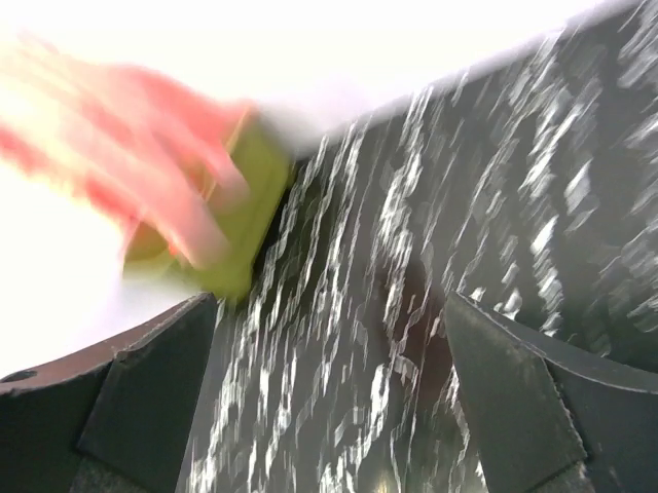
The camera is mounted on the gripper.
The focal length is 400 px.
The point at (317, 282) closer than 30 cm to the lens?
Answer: No
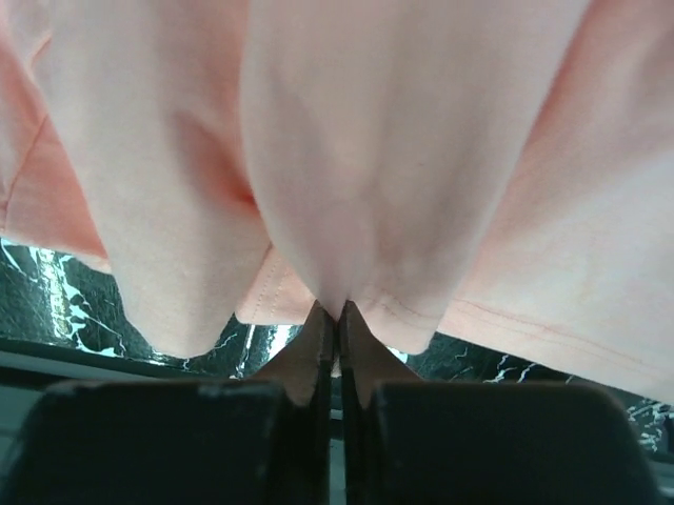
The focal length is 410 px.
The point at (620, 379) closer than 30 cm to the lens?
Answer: Yes
